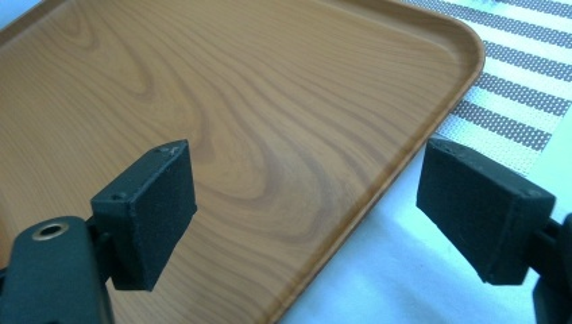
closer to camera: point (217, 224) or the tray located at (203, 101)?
point (217, 224)
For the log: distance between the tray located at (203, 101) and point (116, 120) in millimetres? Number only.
65
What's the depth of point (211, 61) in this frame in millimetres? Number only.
208
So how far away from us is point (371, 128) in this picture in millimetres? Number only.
153
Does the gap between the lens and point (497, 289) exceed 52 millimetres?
Yes
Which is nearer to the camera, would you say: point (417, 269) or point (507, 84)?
point (417, 269)
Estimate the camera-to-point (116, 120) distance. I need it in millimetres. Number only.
202
